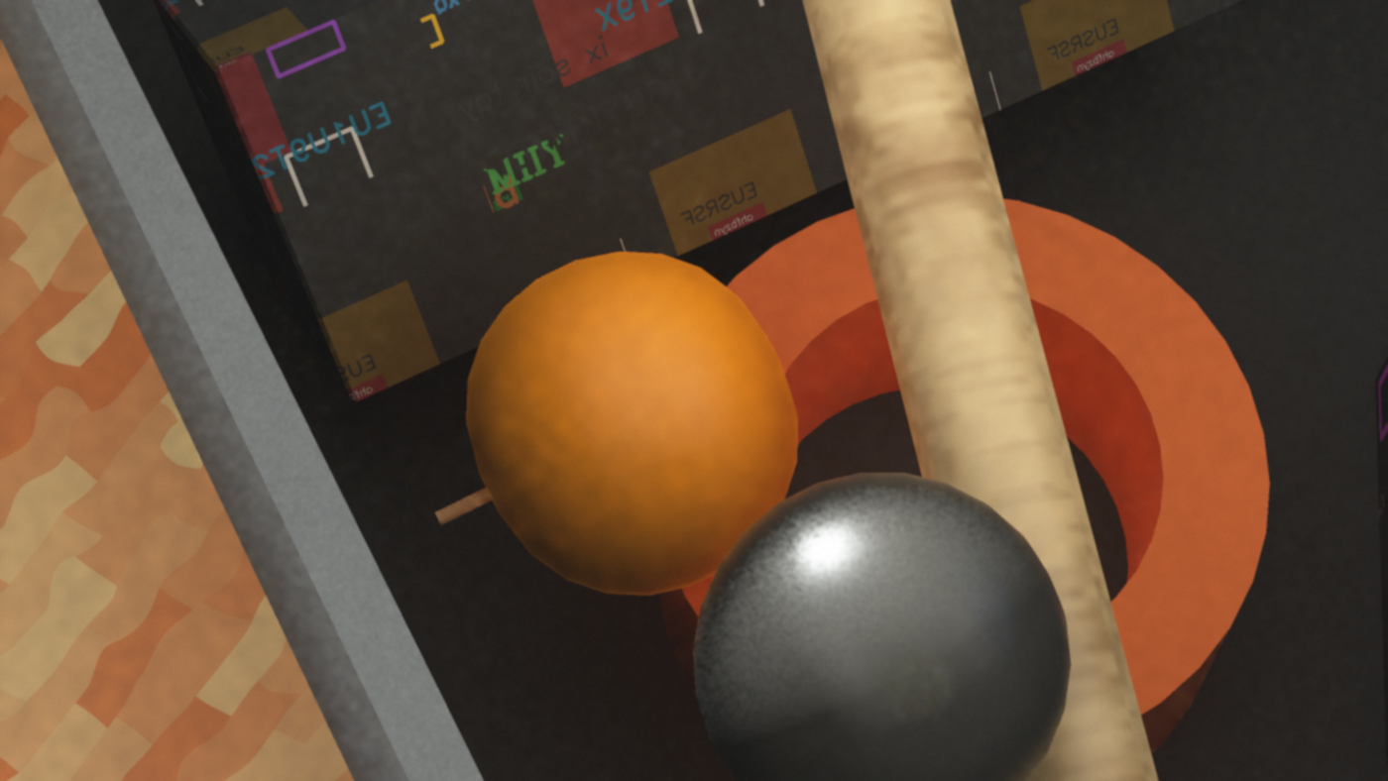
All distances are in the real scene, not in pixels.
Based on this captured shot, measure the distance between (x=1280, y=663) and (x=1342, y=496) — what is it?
0.129 feet

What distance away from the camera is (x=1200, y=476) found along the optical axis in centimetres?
54.7

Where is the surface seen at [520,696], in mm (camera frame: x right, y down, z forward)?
(-34, 61, 579)

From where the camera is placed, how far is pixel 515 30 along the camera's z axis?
54.0cm

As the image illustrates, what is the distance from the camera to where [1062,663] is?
0.430m

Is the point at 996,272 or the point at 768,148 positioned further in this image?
the point at 768,148

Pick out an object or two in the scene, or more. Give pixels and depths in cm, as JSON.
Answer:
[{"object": "ball", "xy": [881, 639], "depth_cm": 41.3}]

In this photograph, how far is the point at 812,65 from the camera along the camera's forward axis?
1.851 feet

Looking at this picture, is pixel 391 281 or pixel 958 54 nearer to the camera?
pixel 958 54

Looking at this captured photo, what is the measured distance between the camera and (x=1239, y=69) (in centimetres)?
63.8

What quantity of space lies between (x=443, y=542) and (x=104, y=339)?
8.7cm

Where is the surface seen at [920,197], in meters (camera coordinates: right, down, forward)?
(0.037, -0.032, 0.480)

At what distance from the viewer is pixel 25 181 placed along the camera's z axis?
63.0 cm

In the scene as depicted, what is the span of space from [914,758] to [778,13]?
0.190 metres

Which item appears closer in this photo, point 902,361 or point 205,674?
point 902,361

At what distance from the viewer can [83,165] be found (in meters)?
0.487

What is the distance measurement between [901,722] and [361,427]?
0.713 feet

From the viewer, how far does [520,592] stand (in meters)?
0.588
